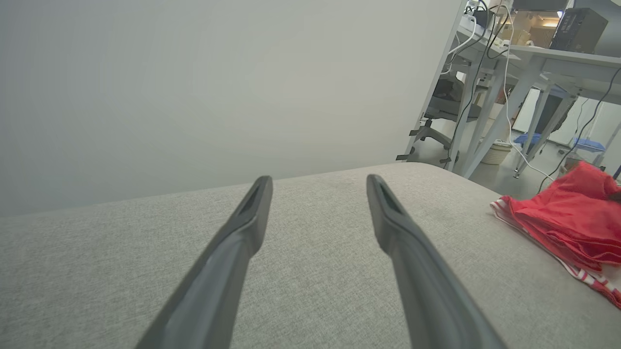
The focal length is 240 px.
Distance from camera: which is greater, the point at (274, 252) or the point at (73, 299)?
The point at (274, 252)
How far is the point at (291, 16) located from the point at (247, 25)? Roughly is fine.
8 centimetres
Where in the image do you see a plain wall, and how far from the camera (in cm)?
(193, 72), 39 centimetres
